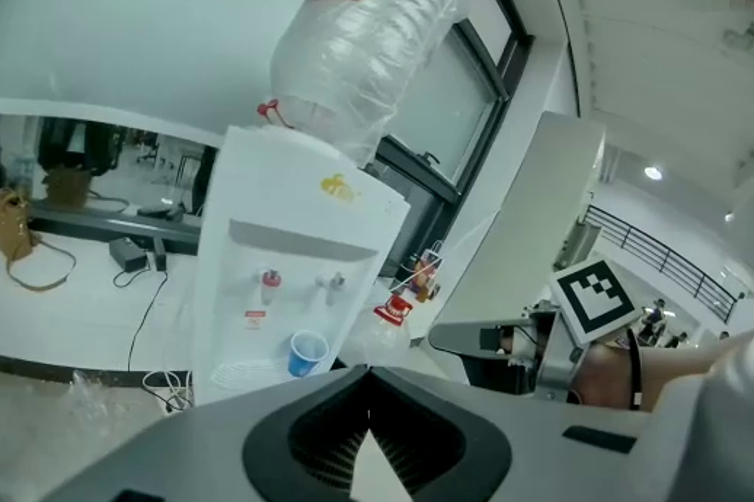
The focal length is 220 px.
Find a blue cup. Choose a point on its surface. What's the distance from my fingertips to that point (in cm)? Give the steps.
Where the fingertips would meet: at (380, 366), depth: about 11.0 cm
Blue cup: at (307, 352), depth: about 40.9 cm
Forward = object depth - fingertip depth = 40.9 - 11.0 = 29.9 cm
Right of the fingertips: about -12.0 cm
Down from the fingertips: about 12.0 cm
Distance = sqrt(forward^2 + right^2 + down^2) = sqrt(29.9^2 + (-12.0)^2 + 12.0^2) = 34.4 cm
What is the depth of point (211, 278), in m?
0.248
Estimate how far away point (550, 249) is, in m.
1.021
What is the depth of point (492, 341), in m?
0.177
